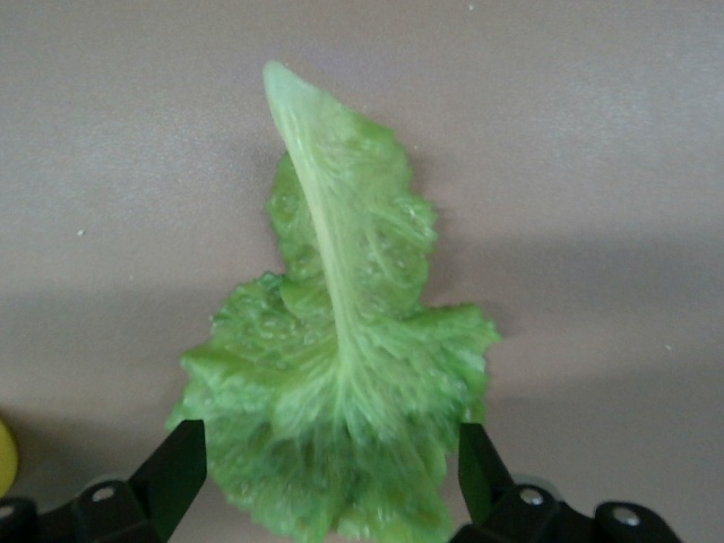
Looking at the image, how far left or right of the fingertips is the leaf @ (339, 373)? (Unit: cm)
right: 0.2
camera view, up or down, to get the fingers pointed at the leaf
up
